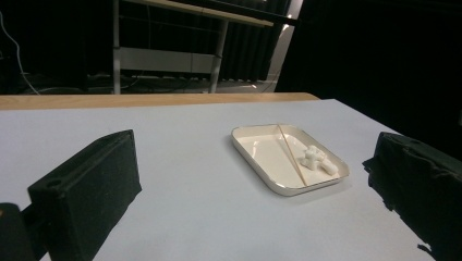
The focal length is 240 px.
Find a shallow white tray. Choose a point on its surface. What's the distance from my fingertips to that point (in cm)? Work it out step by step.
Where the fingertips would meet: at (251, 146), depth ≈ 11.4 cm
Shallow white tray: at (258, 141), depth ≈ 40.2 cm
Forward = object depth - fingertip depth = 40.2 - 11.4 = 28.8 cm
Right of the fingertips ≈ 3.7 cm
Down from the fingertips ≈ 1.1 cm
Distance = √(forward² + right² + down²) = √(28.8² + 3.7² + 1.1²) = 29.1 cm
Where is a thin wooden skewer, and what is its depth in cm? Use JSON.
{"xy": [298, 169], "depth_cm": 35.6}
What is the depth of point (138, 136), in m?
0.346
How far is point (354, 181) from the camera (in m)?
0.366
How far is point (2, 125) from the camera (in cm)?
30.0
